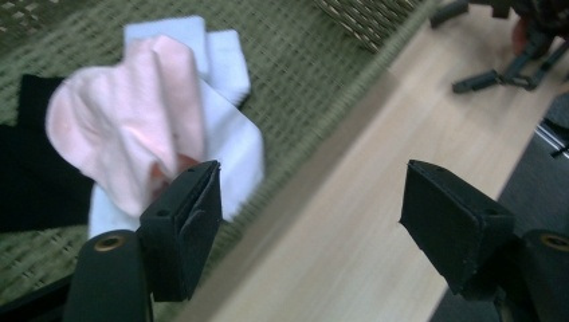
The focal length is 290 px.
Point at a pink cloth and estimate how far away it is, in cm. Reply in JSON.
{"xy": [125, 120], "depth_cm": 17.7}
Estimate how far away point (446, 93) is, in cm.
31.8
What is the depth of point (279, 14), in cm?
29.8
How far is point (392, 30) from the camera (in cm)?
26.9
